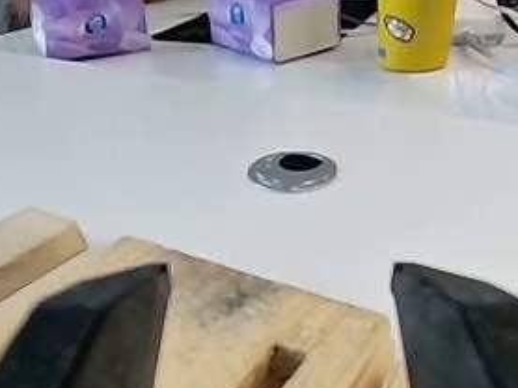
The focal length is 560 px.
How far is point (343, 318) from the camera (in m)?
0.204
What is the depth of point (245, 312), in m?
0.210
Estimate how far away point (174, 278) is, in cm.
23.2
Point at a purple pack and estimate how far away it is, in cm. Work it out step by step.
Location: (92, 15)
Endpoints: (32, 25), (144, 9)
Apparent size = sqrt((144 - 32)^2 + (25 - 9)^2) = 113 px
Physical size ≈ 12.7 cm
Distance = focal length * physical size / apparent size = 560 * 12.7 / 113 = 62.9 cm
